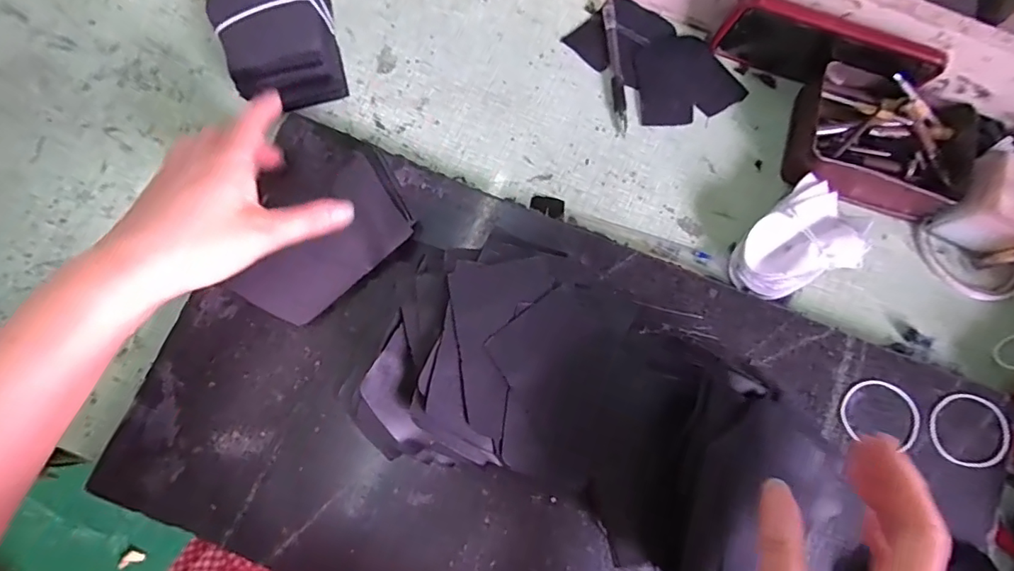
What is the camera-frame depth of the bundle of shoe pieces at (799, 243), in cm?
39.7
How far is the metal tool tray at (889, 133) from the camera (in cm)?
41.1
